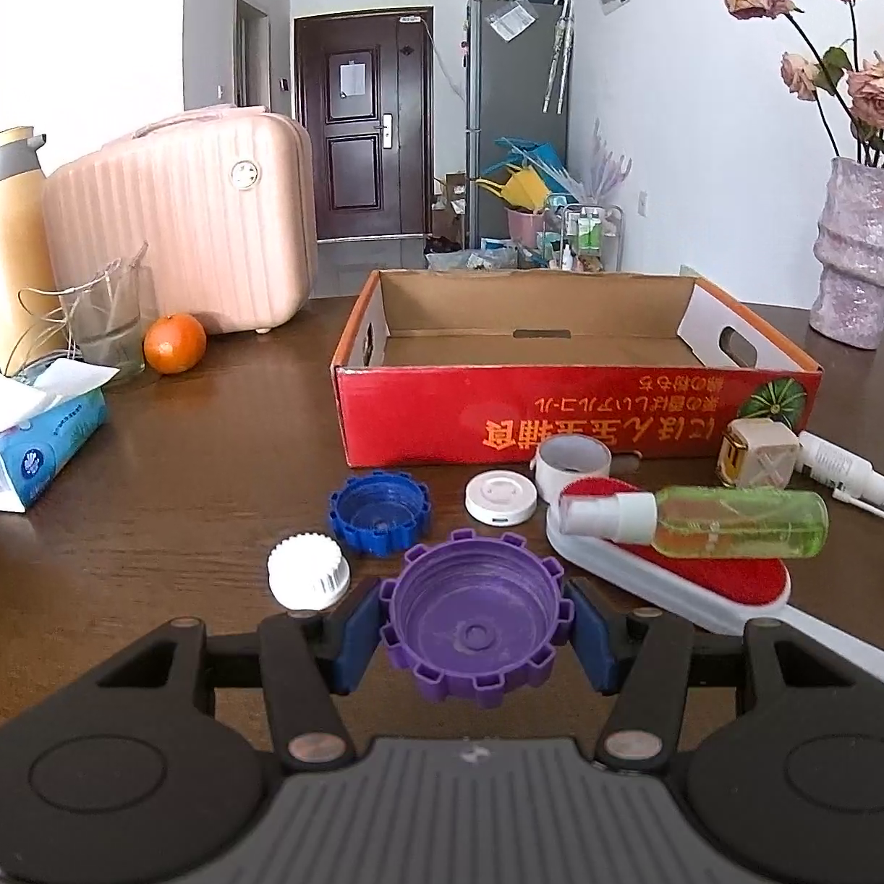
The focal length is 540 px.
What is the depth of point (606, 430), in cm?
33.8
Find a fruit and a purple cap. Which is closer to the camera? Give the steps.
Fruit: at (176, 338), depth ≈ 44.9 cm
Purple cap: at (478, 619), depth ≈ 14.5 cm
Compare the depths: 14.5 < 44.9
Answer: purple cap
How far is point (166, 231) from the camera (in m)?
0.45
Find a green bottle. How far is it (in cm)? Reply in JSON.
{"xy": [679, 521], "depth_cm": 22.1}
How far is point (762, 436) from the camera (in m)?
0.31
